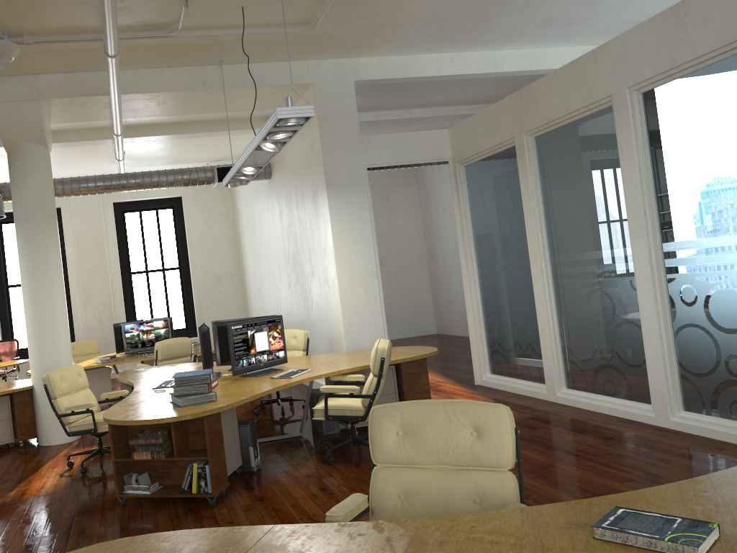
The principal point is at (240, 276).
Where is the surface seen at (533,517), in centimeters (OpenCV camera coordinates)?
(96, 79, 209)

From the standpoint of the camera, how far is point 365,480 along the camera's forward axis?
5.01m

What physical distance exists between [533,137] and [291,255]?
4268 mm

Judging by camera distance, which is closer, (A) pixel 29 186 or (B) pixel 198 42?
(B) pixel 198 42

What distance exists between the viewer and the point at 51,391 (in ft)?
20.8

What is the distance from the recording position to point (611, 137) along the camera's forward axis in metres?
5.84

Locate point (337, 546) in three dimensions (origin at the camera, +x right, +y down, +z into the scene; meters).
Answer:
(0.31, 0.86, 2.04)

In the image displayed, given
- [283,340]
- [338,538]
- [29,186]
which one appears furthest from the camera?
[29,186]

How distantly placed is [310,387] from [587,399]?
2.79 meters

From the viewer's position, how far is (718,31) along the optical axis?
15.2 ft

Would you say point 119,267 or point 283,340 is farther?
point 119,267

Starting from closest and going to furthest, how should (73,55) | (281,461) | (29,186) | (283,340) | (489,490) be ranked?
(489,490)
(281,461)
(283,340)
(73,55)
(29,186)

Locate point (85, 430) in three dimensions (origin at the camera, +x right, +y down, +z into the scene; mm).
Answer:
(-1511, 1499, 6196)

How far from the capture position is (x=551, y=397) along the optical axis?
22.9ft

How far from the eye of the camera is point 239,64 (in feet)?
26.4

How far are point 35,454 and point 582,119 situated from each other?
6.79 metres

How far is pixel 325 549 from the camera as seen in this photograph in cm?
203

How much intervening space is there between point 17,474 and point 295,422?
307 cm

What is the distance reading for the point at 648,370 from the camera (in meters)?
5.64

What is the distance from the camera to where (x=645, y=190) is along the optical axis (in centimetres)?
546

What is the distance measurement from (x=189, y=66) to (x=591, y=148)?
4607 mm

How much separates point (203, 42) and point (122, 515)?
200 inches

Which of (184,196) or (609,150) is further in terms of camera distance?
(184,196)
